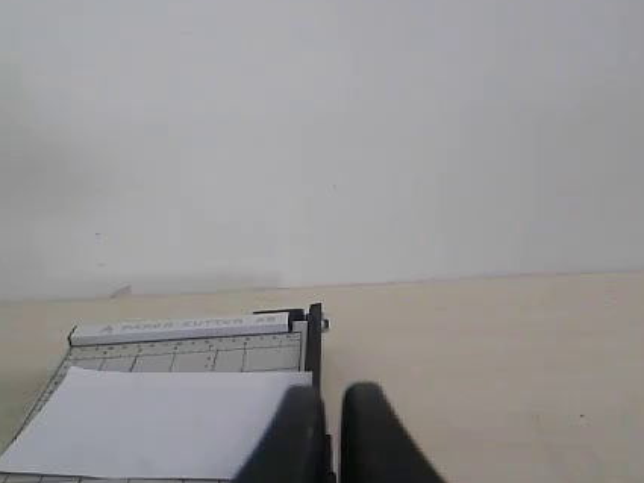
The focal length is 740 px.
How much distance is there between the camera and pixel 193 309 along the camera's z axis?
27.08 inches

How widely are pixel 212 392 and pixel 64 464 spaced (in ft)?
0.328

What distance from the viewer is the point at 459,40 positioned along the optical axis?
0.608m

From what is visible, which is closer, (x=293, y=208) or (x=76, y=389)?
(x=76, y=389)

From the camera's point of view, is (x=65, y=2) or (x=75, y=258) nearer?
(x=65, y=2)

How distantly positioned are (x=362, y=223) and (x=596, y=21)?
10.12 inches

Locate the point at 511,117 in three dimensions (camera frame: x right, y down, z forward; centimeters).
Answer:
(16.2, -10.6, 63.6)

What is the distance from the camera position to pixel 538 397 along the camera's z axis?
1.717 feet

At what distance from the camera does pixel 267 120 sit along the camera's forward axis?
64.2 centimetres

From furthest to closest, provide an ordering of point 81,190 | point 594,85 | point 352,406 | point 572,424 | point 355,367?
point 81,190 → point 594,85 → point 355,367 → point 572,424 → point 352,406

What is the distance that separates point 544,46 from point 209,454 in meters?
0.414

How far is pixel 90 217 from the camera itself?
2.252 feet

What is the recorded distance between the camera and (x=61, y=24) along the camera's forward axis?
61.0 cm

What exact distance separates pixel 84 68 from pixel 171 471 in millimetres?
359

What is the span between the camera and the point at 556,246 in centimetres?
69.0

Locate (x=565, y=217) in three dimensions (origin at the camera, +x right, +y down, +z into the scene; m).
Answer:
(0.222, -0.022, 0.676)

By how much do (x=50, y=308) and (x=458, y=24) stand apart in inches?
17.69

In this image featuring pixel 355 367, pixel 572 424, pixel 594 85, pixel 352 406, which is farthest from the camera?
pixel 594 85

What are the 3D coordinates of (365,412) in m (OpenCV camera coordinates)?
(0.006, 0.024, 0.105)

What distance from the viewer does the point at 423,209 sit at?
67.6 centimetres

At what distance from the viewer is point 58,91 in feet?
2.083

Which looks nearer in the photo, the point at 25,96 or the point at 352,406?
the point at 352,406

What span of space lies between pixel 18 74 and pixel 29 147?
64 millimetres
